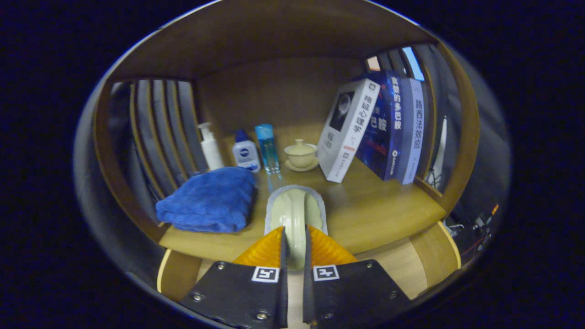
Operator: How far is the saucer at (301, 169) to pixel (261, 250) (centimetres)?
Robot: 27.6 cm
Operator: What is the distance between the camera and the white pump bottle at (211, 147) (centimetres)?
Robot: 35.0 cm
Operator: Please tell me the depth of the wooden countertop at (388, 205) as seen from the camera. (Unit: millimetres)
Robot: 214 mm
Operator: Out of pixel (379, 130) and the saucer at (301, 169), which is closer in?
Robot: Pixel (379, 130)
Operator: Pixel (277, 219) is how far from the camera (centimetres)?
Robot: 14.8 cm
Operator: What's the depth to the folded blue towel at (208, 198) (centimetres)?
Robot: 19.6 cm
